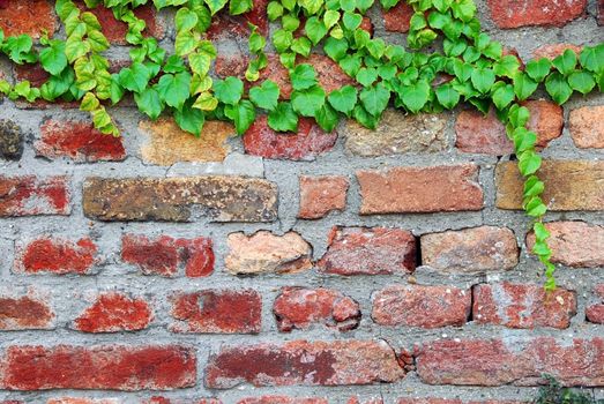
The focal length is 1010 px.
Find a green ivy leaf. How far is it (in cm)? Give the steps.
Pixel: (174, 89)
Edge pixels: (170, 105), (179, 73)
Size in pixels = sqrt((179 - 170)**2 + (105 - 73)**2) = 33 px
Actual size ~ 4.1 cm
Distance = focal length * actual size / size in pixels = 1010 * 4.1 / 33 = 125.5 cm
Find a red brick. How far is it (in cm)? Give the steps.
Pixel: (305, 365)
Edge pixels: (206, 369), (395, 360)
Size in pixels = sqrt((395 - 206)**2 + (369 - 360)**2) = 189 px
Actual size ~ 23.6 cm
Distance = focal length * actual size / size in pixels = 1010 * 23.6 / 189 = 126.1 cm
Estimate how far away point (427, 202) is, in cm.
124.6
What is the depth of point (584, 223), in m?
1.24
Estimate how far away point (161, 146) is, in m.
1.26
